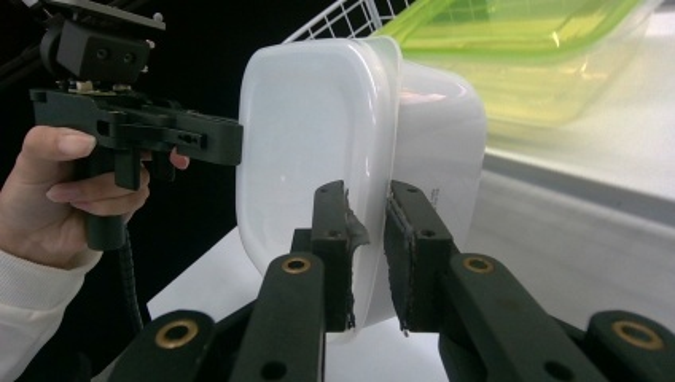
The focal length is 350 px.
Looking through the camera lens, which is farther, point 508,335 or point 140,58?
point 140,58

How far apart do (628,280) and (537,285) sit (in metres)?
0.067

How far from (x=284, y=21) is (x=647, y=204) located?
1114 millimetres

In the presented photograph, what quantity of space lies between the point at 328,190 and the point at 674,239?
1.136ft

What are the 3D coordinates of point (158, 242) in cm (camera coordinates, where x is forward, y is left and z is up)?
(121.8, 63.1, -18.4)

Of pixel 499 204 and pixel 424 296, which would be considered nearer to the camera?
pixel 424 296

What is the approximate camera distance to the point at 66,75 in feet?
0.698

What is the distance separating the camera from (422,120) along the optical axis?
0.142m

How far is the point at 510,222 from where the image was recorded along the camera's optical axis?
372mm

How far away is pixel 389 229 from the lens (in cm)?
9.8

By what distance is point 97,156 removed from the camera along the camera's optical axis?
22.1 cm

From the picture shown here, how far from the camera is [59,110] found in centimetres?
19.4

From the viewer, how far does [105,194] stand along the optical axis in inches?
8.73

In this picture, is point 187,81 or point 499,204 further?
point 187,81

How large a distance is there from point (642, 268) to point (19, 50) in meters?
1.220

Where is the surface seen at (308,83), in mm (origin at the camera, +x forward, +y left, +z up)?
(145, 12, 45)

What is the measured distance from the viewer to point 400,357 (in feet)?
1.105

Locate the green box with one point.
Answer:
[516, 48]
